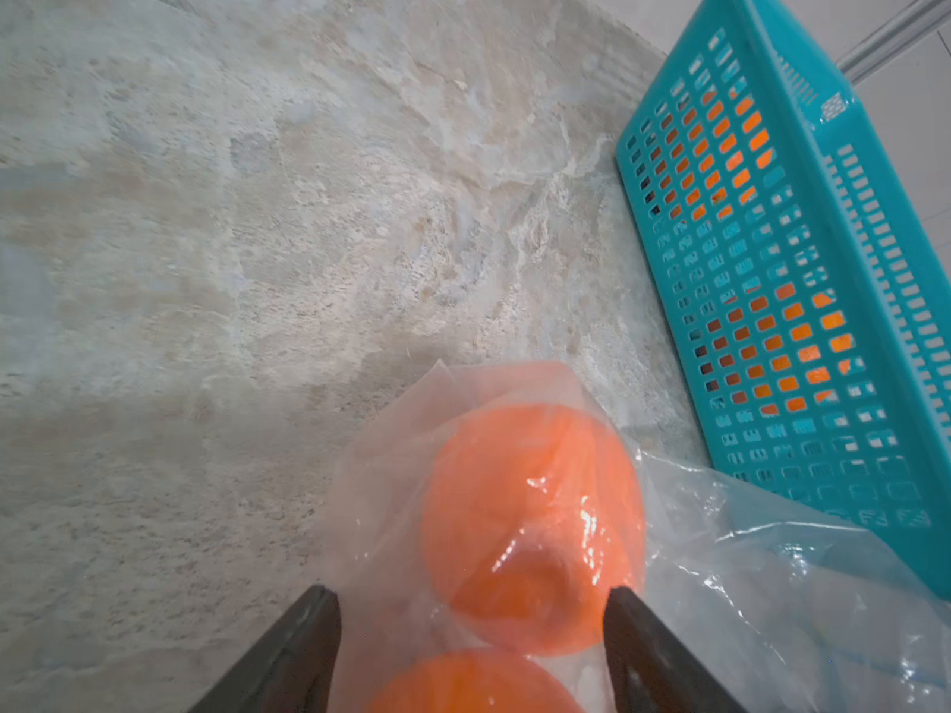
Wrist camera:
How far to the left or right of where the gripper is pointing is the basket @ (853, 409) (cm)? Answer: right by 17.7 cm
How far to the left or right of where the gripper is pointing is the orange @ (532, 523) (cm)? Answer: right by 1.6 cm
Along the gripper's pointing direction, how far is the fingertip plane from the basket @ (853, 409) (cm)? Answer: 9.5 cm
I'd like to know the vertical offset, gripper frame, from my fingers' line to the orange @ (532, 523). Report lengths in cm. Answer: up by 0.7 cm
